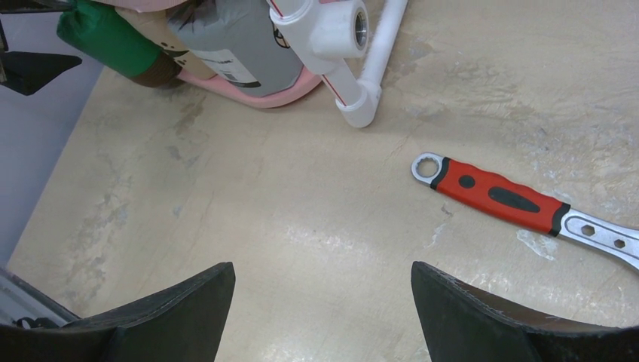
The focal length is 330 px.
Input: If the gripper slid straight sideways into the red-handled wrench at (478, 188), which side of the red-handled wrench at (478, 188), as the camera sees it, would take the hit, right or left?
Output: left
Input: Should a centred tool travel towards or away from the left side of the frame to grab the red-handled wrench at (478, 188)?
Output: away from
